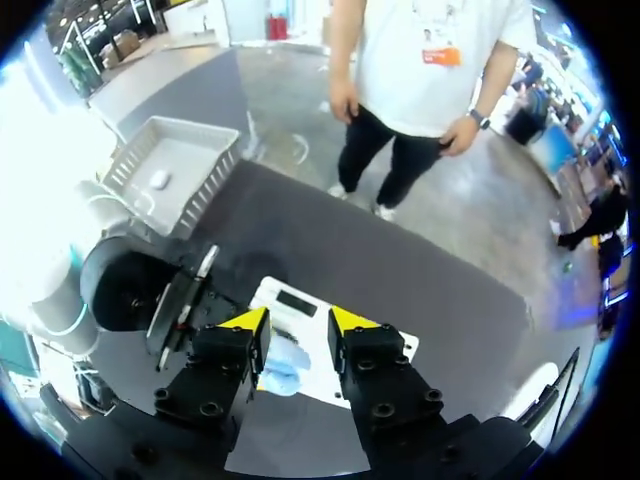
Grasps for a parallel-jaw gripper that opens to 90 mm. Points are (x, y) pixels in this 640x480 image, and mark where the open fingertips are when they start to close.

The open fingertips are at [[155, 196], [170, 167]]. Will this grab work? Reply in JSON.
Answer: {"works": true}

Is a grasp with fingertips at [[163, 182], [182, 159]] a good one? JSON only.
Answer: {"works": false, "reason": "finger_hits_object"}

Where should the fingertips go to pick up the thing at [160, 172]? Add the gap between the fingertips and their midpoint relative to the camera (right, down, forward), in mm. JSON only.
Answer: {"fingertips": [[151, 192], [171, 170]], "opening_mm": 73, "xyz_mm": [-352, -125, 412]}

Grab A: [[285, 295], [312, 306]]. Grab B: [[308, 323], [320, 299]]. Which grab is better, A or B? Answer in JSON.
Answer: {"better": "B", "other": "too_narrow"}

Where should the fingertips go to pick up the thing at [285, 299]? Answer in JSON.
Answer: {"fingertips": [[291, 314], [302, 292]]}

